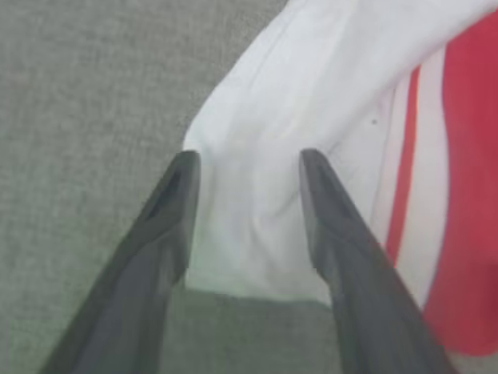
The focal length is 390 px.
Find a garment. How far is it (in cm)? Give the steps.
Position in the image: (302, 97)
Edge pixels: (232, 68), (382, 156)
Span in the image = √((382 − 232)² + (156 − 68)²) = 174 px
True span ≈ 5.5 cm
Depth = focal length × true span / span in the image = 390 × 5.5 / 174 = 12.3 cm
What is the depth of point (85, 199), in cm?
11.4
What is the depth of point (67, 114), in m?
0.12
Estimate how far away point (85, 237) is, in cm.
11.2
